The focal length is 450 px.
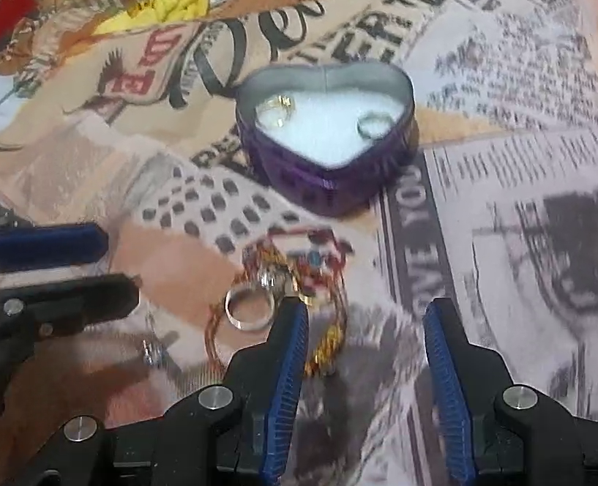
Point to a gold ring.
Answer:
(278, 107)

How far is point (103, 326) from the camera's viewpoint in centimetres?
19.6

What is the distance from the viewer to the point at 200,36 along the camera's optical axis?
36.2cm

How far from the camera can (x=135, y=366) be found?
0.177 metres

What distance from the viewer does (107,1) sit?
2.840ft

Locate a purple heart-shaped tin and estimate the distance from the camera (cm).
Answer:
[327, 138], 23.3 cm

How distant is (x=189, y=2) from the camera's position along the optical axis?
2.056 ft

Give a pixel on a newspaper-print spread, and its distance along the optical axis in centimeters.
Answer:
(594, 171), 21.4 centimeters

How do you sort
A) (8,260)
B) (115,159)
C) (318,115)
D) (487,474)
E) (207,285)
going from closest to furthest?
(487,474), (8,260), (207,285), (318,115), (115,159)

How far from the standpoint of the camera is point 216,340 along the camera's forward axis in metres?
0.180

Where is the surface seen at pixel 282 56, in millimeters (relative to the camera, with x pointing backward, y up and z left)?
(-355, 154, 16)

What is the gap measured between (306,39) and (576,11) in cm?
28.1

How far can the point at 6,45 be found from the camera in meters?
0.838

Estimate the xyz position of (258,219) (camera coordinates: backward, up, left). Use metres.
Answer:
(-0.230, 0.012, 0.021)

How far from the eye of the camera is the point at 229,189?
24.2cm

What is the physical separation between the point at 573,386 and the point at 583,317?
35mm

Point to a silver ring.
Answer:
(375,124)

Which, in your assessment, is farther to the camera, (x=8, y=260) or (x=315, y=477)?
(x=8, y=260)

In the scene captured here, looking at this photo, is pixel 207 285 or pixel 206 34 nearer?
pixel 207 285

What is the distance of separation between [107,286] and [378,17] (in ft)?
0.925

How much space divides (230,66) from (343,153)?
18.2 cm
